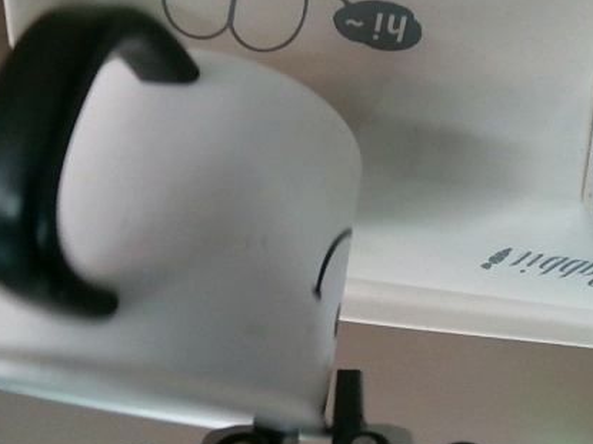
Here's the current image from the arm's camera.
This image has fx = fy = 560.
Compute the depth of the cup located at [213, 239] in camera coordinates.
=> Approximately 11.8 centimeters.
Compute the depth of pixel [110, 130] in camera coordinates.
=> Approximately 12.2 centimeters.
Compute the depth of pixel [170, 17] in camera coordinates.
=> Approximately 16.7 centimeters.
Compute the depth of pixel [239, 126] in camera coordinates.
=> Approximately 12.6 centimeters.
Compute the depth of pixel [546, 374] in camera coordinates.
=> Approximately 33.0 centimeters.
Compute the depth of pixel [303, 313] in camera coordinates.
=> Approximately 12.8 centimeters.
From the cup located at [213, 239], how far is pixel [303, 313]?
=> Approximately 2.7 centimeters.
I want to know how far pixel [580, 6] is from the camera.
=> Approximately 15.9 centimeters.
